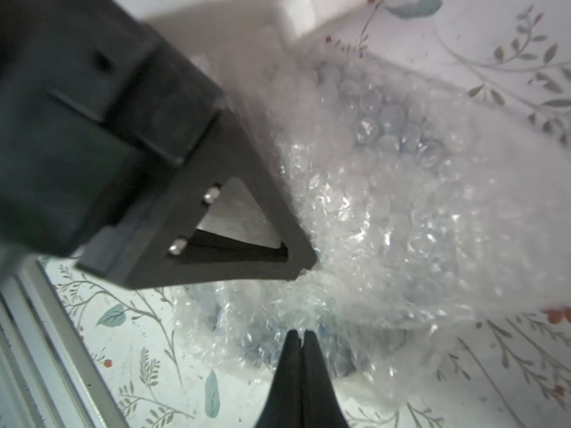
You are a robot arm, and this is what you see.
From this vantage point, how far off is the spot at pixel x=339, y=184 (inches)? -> about 3.8 in
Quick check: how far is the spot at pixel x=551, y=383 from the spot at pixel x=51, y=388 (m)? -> about 0.342 m
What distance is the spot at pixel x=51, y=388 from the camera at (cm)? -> about 22.0 cm
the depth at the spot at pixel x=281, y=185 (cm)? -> about 10.1 cm
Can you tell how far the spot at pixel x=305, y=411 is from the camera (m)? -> about 0.061 m
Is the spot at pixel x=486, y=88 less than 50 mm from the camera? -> no
